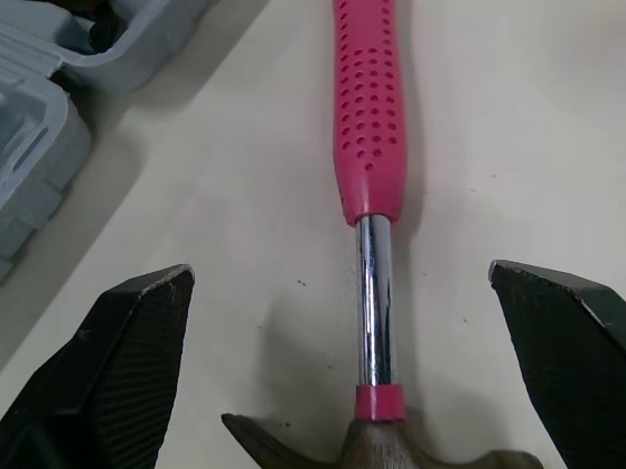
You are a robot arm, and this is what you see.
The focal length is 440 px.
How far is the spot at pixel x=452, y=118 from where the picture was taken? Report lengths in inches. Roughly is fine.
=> About 6 in.
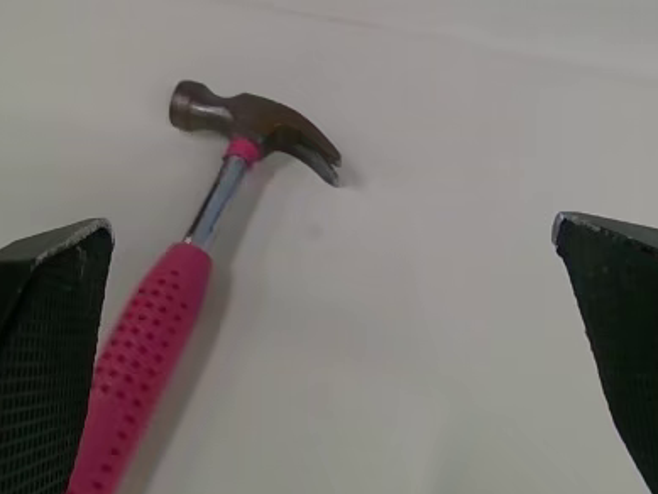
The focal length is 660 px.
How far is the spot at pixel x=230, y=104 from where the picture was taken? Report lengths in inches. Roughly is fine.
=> About 10 in.
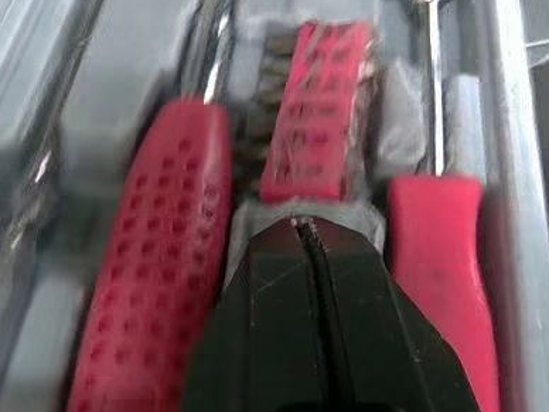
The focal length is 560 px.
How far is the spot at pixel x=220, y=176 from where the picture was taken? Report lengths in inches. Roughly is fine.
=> About 4 in.
